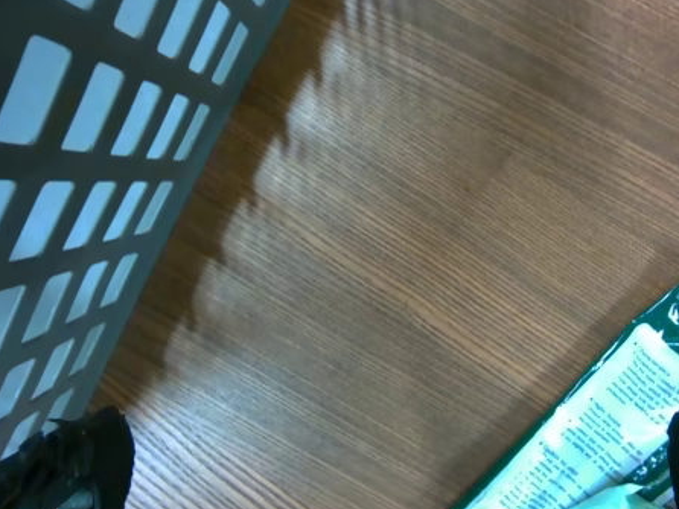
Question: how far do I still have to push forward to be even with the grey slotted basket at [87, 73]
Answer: about 78 mm

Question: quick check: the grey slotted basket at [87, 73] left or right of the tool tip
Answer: left

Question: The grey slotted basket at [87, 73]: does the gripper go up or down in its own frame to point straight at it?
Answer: up

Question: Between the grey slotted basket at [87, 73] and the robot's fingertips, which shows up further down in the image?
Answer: the robot's fingertips

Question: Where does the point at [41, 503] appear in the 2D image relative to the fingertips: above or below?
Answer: below

